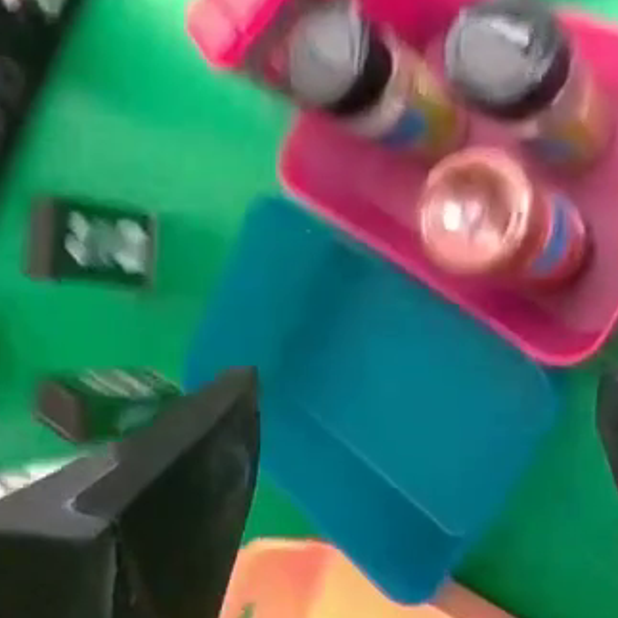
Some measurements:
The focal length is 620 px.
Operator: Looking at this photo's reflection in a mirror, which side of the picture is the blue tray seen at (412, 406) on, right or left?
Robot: left
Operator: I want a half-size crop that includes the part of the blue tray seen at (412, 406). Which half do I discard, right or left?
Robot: left
